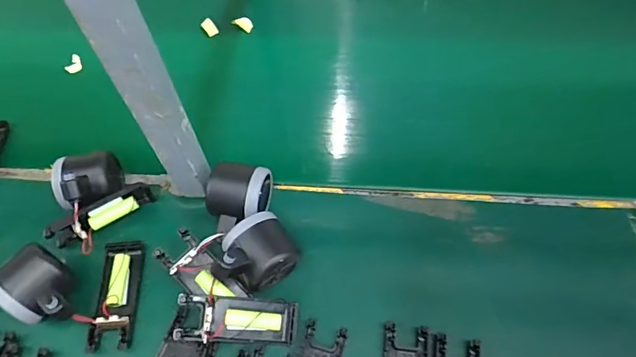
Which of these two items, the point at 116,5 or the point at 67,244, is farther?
the point at 67,244

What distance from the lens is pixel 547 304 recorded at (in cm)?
42.2

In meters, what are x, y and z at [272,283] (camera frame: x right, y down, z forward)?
(-0.043, 0.100, 0.429)

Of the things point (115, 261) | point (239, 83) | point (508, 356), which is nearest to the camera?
point (508, 356)

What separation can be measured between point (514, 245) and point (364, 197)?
160 mm

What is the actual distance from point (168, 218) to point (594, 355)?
431 millimetres

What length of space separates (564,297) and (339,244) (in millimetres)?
218

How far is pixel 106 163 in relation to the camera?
466 mm

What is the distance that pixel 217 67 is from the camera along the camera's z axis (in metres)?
0.631

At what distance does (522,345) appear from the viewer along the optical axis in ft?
1.328

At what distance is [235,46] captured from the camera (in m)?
0.651

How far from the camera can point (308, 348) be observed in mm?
403

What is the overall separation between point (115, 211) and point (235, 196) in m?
0.135

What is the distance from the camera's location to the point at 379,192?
50.7 cm

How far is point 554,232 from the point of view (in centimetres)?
44.1

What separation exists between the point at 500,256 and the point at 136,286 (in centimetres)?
36.0

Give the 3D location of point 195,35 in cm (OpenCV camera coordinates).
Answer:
(-18.0, -21.0, 66.0)

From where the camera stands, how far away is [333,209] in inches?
18.99

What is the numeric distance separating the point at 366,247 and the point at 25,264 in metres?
0.313

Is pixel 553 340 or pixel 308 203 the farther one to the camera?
pixel 308 203

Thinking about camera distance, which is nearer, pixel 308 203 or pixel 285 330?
pixel 285 330

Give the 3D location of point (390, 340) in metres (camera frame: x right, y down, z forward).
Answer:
(0.065, 0.146, 0.405)

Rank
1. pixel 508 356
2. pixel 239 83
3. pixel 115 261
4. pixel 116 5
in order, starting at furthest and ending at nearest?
pixel 239 83 → pixel 115 261 → pixel 508 356 → pixel 116 5
